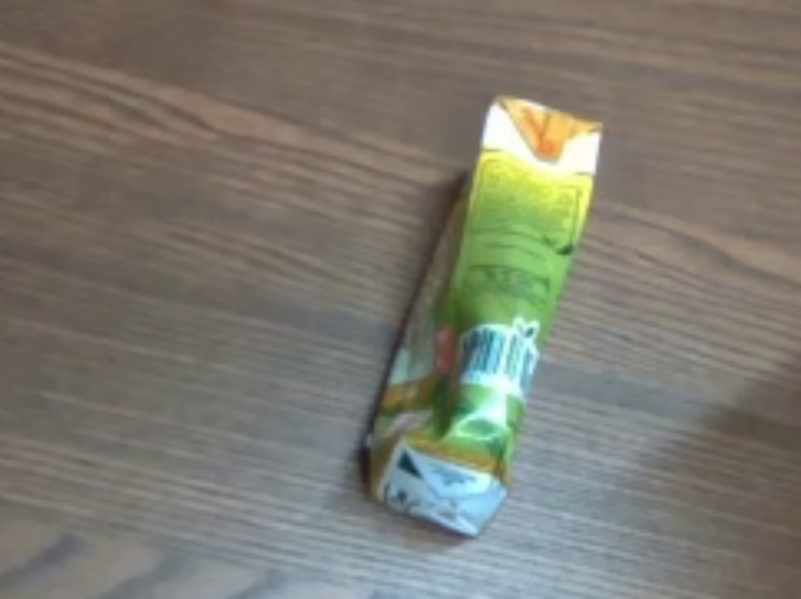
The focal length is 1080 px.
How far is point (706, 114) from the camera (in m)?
0.436
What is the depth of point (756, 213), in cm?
42.7
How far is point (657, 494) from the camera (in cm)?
38.0
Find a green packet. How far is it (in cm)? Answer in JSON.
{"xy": [478, 332], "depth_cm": 31.6}
